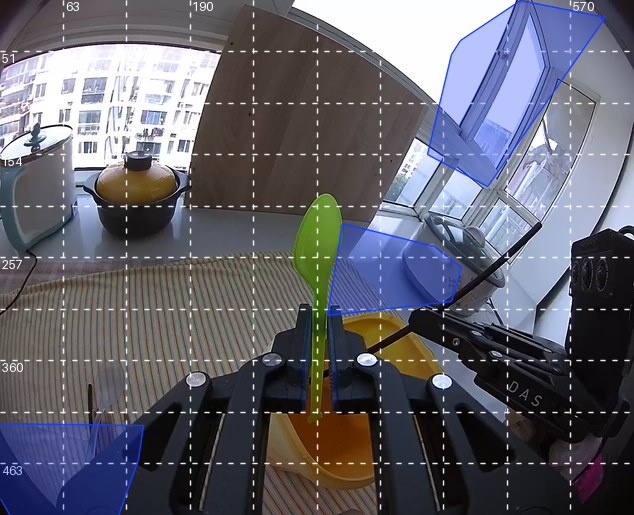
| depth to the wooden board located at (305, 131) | 46.9 cm |
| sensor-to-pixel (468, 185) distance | 129.1 cm |
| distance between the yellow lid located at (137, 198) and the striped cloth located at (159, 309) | 16.4 cm |
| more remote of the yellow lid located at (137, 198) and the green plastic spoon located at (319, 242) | the yellow lid |
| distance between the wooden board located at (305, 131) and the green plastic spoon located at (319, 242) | 41.2 cm |
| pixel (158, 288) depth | 27.4 cm |
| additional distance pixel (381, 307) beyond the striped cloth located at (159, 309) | 19.5 cm |
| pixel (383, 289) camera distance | 50.5 cm |
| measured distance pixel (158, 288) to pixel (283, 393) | 29.0 cm |
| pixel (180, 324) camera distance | 25.3 cm |
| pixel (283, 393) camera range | 6.6 cm |
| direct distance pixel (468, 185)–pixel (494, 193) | 34.7 cm |
